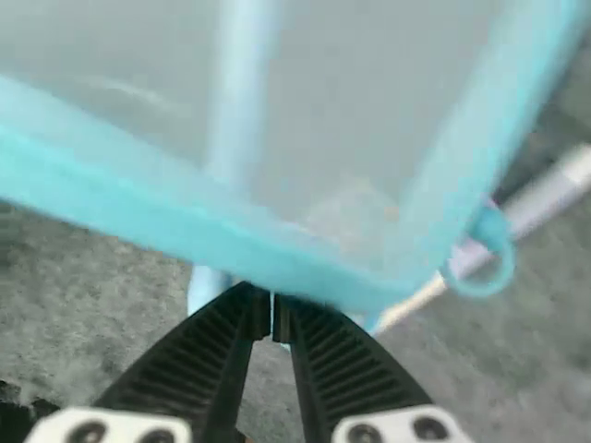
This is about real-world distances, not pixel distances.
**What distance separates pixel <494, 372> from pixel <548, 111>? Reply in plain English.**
Approximately 5 inches.

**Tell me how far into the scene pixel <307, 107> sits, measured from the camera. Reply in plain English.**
6 inches or so.

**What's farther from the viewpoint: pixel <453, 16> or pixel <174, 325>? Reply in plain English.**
Pixel <174, 325>, I'd say.

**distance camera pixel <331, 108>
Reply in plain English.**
The depth is 6 inches.

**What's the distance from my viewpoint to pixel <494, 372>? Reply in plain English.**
About 8 inches from the camera.

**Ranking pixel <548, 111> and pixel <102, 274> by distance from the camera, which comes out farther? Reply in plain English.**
Pixel <102, 274> is deeper.

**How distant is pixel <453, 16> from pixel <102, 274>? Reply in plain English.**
About 7 inches, straight-line.

